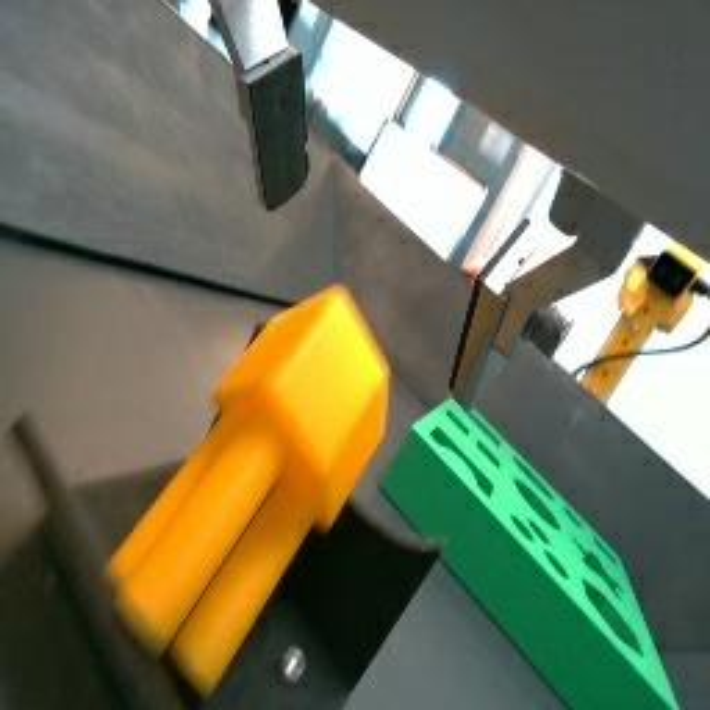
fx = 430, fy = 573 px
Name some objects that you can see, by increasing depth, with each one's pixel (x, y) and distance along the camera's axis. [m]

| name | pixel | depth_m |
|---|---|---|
| orange plastic block | [300, 417] | 0.143 |
| black metal holder | [345, 589] | 0.193 |
| green block with holes | [556, 589] | 0.311 |

